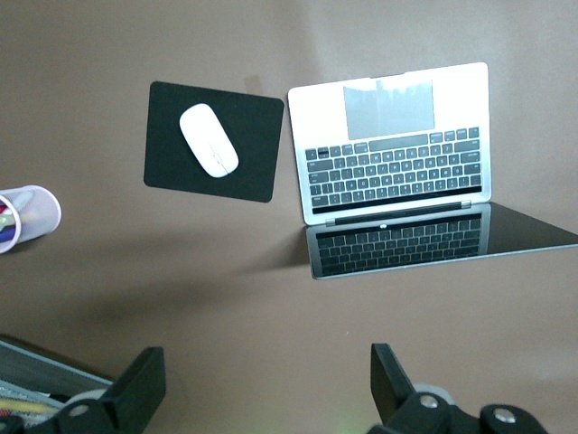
<question>Checking: how far is the spot at pixel (265, 156) from my camera right now, in cm?</question>
<answer>55.1</answer>
<question>What distance is the spot at pixel (201, 247) from the camera at, in cm?</question>
<answer>57.7</answer>
<question>From this vantage point, how far off is the spot at pixel (256, 127), in cm?</question>
<answer>54.2</answer>
